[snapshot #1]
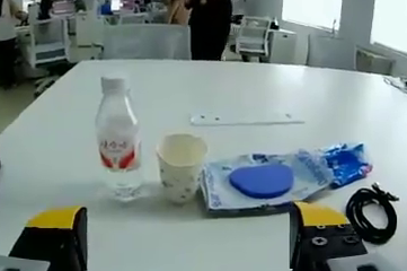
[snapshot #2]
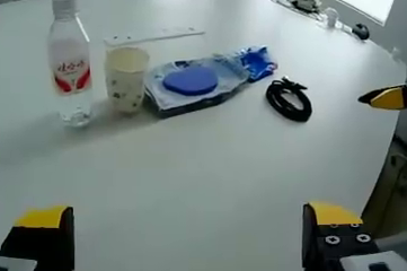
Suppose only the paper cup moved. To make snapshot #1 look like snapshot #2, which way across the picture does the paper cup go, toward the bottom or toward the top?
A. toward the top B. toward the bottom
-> A. toward the top
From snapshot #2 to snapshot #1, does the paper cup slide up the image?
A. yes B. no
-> B. no
